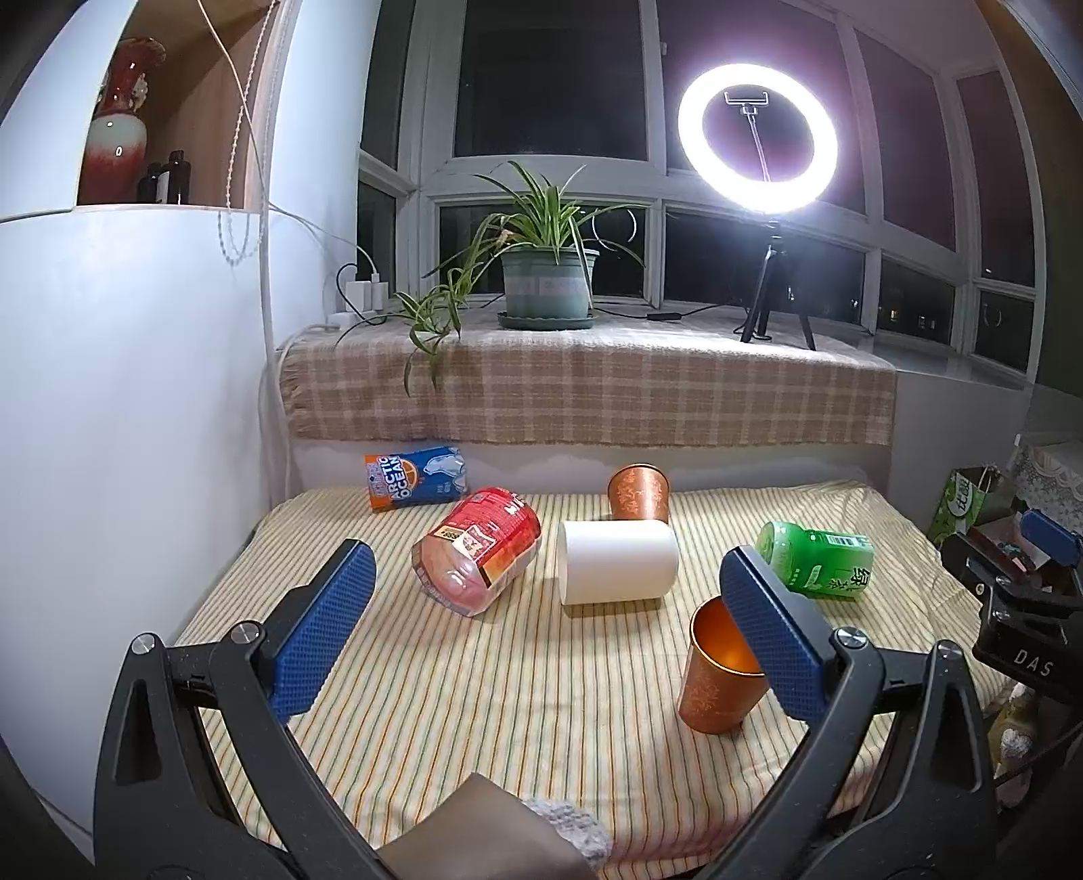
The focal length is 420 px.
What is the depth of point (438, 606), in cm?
33.4
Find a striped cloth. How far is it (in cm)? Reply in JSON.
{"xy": [539, 698], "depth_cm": 24.7}
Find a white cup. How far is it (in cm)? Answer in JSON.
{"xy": [622, 560], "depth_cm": 31.4}
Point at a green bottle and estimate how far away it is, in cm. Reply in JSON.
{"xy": [818, 563], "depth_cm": 30.3}
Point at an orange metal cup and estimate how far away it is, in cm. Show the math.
Location: (637, 490)
Opposite edges: (607, 492), (669, 493)
Span in the image = sqrt((669 - 607)^2 + (493 - 492)^2) = 62 px
True span: about 6.6 cm
Distance = focal length * true span / span in the image = 420 * 6.6 / 62 = 44.7 cm
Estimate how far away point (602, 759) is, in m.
0.198
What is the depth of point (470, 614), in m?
0.320
